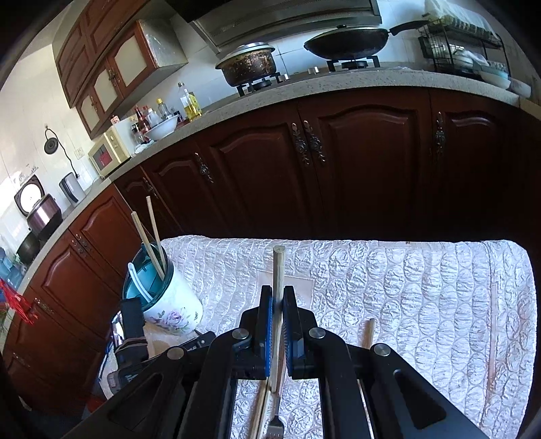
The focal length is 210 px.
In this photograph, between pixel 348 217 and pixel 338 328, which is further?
pixel 348 217

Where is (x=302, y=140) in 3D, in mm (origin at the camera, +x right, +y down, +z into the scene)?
(93, -305, 583)

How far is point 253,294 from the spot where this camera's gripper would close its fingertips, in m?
0.226

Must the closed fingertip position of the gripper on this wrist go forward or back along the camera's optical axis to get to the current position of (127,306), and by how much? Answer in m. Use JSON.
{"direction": "forward", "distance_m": 0.067}

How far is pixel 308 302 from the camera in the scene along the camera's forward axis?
0.991 ft

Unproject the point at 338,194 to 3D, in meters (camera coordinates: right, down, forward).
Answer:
(0.228, -0.157, 0.678)

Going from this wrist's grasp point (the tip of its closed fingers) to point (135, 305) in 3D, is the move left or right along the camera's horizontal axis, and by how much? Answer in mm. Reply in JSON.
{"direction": "left", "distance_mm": 167}

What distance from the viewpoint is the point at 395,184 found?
0.575m

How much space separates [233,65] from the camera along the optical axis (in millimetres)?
567

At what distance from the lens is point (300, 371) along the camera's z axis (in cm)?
6.7

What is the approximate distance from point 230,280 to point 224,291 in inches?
0.96

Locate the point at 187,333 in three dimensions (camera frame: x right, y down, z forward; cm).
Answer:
(-15.7, 17.2, 33.6)

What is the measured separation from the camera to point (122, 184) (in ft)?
3.240

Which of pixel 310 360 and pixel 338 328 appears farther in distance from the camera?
pixel 338 328

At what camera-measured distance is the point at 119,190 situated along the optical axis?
1.038 meters

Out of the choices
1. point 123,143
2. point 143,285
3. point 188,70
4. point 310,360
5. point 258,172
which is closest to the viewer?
point 310,360

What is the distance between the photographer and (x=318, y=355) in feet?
0.233

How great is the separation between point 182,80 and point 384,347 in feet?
5.019

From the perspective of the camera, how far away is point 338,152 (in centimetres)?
57.4

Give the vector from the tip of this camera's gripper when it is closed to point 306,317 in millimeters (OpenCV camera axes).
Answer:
(15, 0, -36)

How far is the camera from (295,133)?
0.572 metres

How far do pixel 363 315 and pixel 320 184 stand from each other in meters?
0.512

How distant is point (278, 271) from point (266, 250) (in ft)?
0.742

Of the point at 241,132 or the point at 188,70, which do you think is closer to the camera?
the point at 241,132

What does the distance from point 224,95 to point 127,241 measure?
1.098 meters

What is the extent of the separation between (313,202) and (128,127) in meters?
1.315

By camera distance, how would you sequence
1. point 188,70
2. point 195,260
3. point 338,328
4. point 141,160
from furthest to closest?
point 188,70 > point 141,160 > point 195,260 > point 338,328
